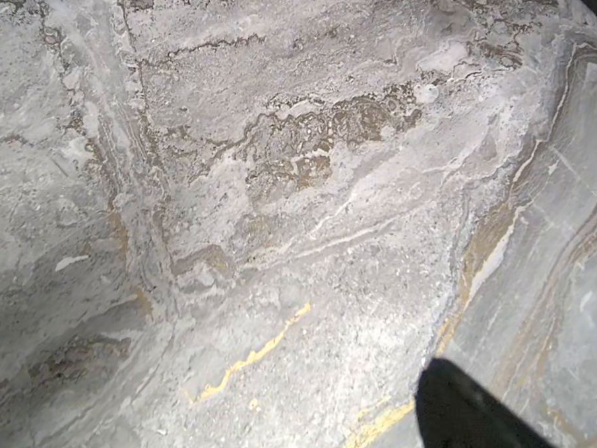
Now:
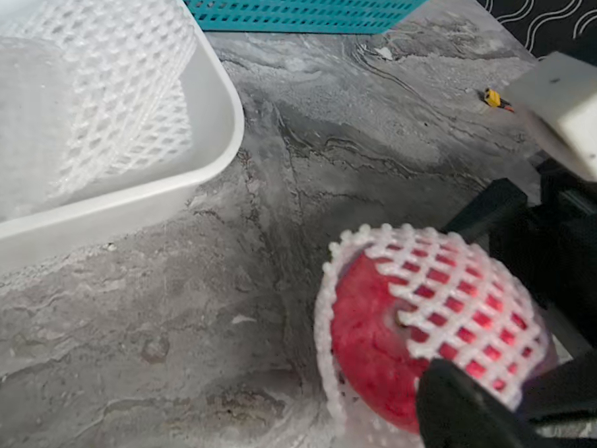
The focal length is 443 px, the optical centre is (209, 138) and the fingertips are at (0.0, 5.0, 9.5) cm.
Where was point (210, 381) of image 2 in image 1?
[32, 349]
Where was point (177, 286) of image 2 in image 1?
out of view
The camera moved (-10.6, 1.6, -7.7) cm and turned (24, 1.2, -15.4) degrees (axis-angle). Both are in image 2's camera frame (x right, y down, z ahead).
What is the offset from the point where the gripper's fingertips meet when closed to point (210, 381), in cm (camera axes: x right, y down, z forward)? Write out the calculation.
In image 1: (32, 349)
Lens distortion: small
Corrected for the turn = (32, 349) rotated by (-24, -1.2, 15.4) degrees = (-141, 568)
Parallax in x = -141 - 210 = -351 px
Pixels from centre = -141 - 209 = -350 px
Depth = (focal length * move right - pixels from centre * move ahead) / parallax = (443 * (-10.6) - (-350) * (-7.7)) / (-351) = (-4695.8 - 2695) / (-351) = -7390.8 / (-351) = 21.1 cm
Right of the camera ≈ 0.1 cm
Down from the camera ≈ 10.8 cm
From the fingertips = (right, down, depth) - fingertips = (0.1, 10.8, 21.1) - (0.0, 5.0, 9.5) = (0.1, 5.8, 11.6) cm
Would the fingertips close on that exact spot? no
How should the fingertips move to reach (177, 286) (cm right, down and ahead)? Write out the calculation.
In image 1: out of view, so can't triangulate
Depth ≈ 23.5 cm
Right of the camera ≈ -1.7 cm
Down from the camera ≈ 7.3 cm
From the fingertips = (right, down, depth) - fingertips = (-1.7, 7.3, 23.5) - (0.0, 5.0, 9.5) = (-1.7, 2.3, 14.0) cm
Would the fingertips close on that exact spot? no
